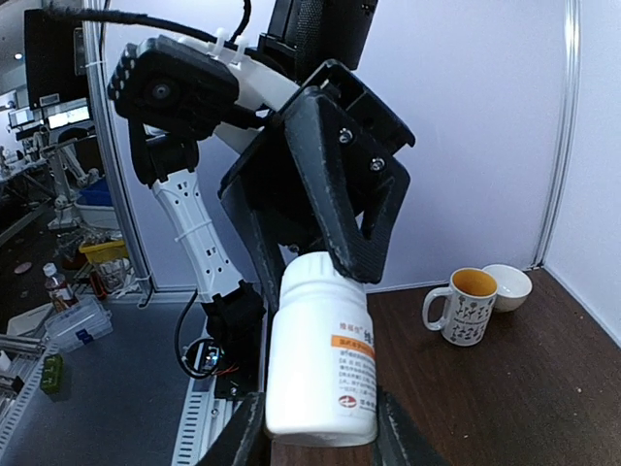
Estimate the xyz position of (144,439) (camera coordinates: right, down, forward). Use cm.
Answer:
(-25.7, 31.3, 37.9)

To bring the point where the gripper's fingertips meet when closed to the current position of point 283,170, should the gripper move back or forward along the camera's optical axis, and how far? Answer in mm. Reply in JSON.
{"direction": "forward", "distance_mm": 71}

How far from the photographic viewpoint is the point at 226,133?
0.541 ft

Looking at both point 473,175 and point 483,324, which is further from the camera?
point 473,175

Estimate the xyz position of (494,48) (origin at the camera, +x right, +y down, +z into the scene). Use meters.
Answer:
(0.369, -0.376, 0.538)

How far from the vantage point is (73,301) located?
614 mm

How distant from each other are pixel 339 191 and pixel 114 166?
0.633 meters

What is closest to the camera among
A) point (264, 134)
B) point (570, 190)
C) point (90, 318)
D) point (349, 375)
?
point (349, 375)

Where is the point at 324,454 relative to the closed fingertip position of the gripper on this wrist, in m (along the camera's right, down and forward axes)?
(0.011, 0.249, 0.284)

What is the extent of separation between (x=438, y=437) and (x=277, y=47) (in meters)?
0.499

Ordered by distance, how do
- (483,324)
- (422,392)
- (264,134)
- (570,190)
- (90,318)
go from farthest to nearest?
(570,190) > (90,318) > (483,324) > (422,392) > (264,134)

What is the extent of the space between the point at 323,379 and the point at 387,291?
646mm

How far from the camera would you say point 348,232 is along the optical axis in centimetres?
10.6

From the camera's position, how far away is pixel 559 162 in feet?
2.122

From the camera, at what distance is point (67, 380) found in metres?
0.457

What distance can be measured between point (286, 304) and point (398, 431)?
50 millimetres

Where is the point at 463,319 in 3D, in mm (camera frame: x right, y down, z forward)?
(248, 150, 502)

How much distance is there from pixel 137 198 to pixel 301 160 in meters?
0.618

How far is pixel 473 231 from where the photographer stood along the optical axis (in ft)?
2.347

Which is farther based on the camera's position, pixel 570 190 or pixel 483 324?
pixel 570 190

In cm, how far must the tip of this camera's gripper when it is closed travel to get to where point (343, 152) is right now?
10.0

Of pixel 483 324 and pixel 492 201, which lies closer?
pixel 483 324

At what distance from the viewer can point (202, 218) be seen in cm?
45.8

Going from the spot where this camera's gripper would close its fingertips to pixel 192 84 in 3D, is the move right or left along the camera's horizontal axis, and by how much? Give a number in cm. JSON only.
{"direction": "left", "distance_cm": 5.1}

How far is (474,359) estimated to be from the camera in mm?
501

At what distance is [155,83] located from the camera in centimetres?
11.1
